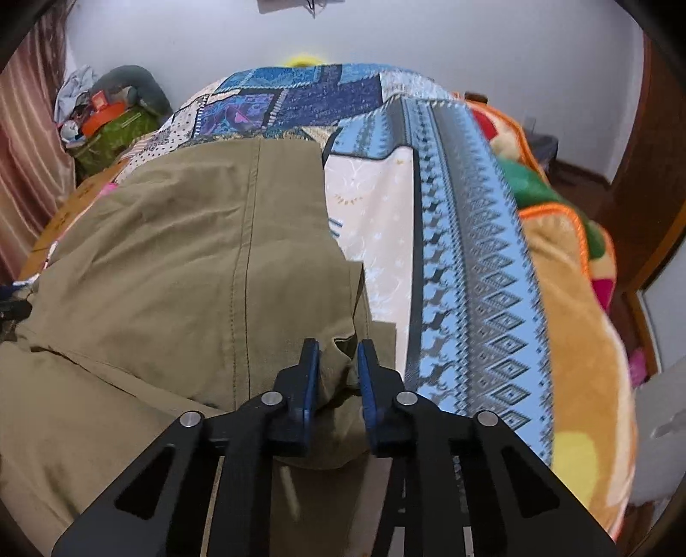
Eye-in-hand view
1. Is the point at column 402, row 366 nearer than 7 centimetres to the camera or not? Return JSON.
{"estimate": false}
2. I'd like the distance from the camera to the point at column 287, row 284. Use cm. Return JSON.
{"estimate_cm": 14.3}
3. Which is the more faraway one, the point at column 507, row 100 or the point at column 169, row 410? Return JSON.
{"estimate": "point at column 507, row 100"}
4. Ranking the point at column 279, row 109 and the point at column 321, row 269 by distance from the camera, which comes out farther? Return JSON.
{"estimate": "point at column 279, row 109"}
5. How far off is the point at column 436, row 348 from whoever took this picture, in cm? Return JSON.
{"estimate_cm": 13.5}
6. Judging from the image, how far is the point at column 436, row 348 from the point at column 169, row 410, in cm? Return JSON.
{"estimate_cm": 14.6}
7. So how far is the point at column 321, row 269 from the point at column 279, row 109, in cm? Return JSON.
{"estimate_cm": 43.6}
